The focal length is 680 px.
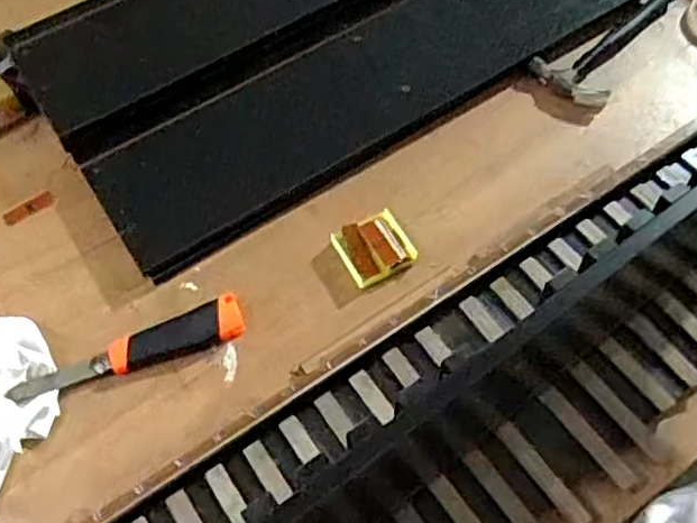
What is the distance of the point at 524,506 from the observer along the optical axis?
0.56 m

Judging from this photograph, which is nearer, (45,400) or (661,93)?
(45,400)

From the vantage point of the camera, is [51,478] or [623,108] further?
[623,108]

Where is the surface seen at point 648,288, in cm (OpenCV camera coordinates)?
(27.5, 2.6, 64.6)

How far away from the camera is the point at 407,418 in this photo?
58.6cm

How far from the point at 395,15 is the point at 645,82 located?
0.30m

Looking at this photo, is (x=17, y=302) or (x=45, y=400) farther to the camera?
(x=17, y=302)

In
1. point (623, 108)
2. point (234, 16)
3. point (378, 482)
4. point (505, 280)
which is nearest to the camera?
point (378, 482)

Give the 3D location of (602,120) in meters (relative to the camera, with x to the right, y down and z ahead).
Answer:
(0.284, -0.158, 0.784)

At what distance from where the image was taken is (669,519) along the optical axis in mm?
465

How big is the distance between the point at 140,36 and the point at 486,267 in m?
0.52

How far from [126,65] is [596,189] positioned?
1.849 ft

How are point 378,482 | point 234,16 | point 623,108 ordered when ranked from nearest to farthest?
1. point 378,482
2. point 623,108
3. point 234,16

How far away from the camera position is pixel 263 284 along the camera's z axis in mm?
684

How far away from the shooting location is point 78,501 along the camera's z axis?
56.6cm

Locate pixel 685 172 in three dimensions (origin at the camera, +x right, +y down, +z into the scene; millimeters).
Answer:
(349, -93, 731)

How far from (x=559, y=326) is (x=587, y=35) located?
1.289 ft

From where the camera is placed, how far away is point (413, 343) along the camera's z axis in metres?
0.63

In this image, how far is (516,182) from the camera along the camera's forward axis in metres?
0.75

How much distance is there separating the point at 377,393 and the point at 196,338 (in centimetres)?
18.5

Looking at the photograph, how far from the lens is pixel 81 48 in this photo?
2.650 ft

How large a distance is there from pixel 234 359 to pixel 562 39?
53.8 cm

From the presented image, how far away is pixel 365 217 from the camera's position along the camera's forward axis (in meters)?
0.70
